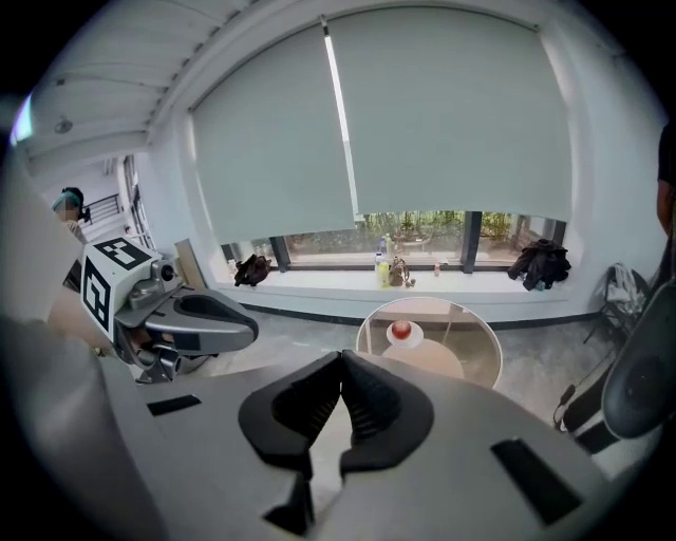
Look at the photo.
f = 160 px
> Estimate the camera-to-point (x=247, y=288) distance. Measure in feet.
5.4 ft
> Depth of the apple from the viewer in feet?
2.0 ft
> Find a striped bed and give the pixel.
Not in the image
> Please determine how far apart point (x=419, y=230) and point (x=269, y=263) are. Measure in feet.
5.3 ft
